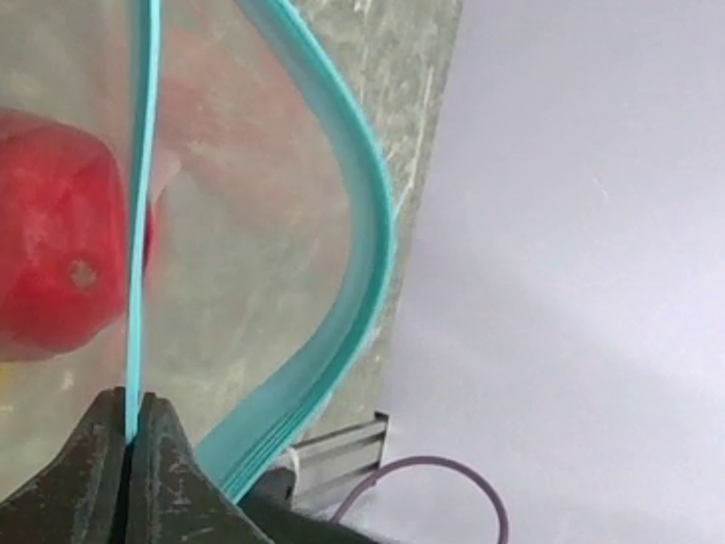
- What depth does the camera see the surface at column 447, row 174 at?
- approx. 79.2 centimeters
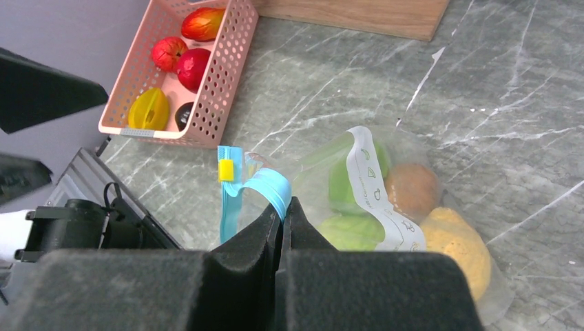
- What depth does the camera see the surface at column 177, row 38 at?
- approx. 55.2 centimeters
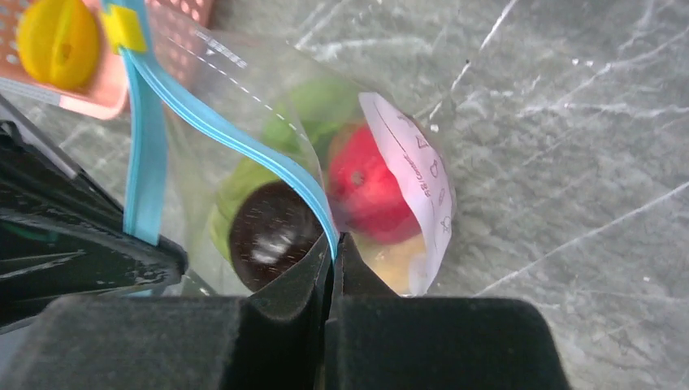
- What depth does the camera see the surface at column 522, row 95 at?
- approx. 29.1 centimeters
